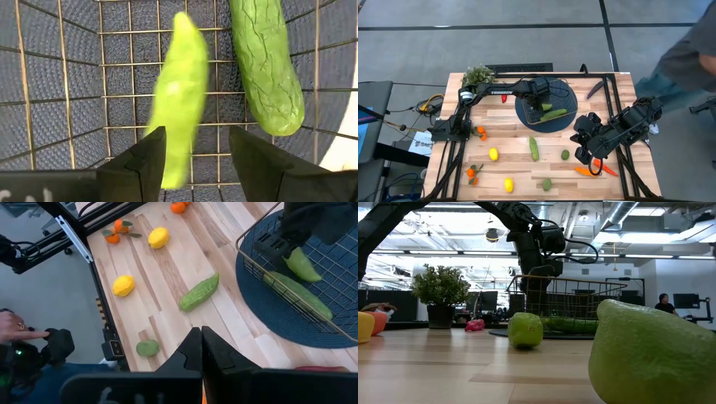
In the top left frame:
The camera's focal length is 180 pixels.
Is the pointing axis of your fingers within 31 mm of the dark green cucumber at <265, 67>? no
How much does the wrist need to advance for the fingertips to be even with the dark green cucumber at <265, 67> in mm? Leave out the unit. 33
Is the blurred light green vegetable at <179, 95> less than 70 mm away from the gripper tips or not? yes
